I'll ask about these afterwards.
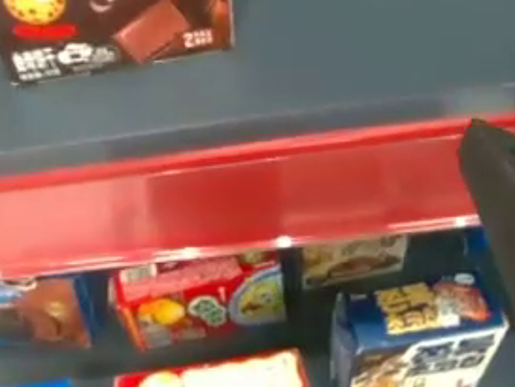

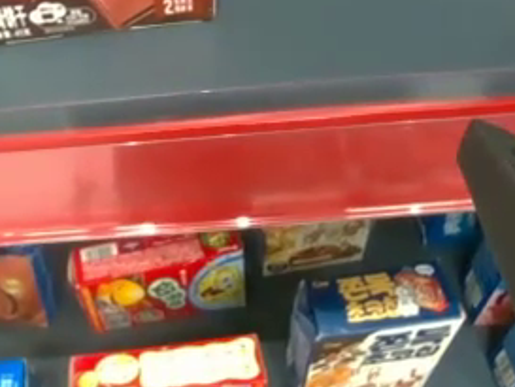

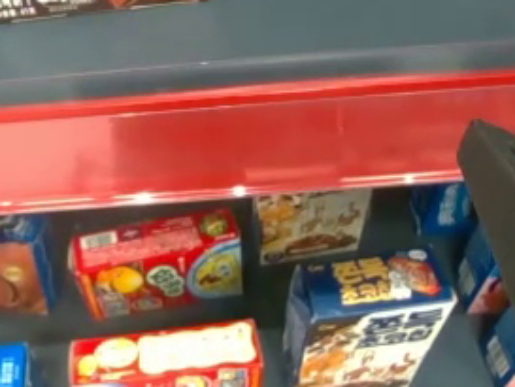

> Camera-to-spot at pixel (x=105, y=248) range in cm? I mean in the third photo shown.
54.7 cm
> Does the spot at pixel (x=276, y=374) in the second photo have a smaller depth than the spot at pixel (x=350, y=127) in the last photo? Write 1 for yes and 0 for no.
0
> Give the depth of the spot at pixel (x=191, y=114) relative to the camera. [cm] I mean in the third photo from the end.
23.3 cm
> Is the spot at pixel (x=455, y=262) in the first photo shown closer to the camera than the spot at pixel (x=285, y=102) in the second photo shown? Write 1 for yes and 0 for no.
0
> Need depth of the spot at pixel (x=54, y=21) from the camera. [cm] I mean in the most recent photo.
24.2 cm
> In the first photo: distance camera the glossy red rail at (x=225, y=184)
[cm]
22.6 cm
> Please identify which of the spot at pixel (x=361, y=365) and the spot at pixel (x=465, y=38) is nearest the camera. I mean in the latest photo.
the spot at pixel (x=465, y=38)
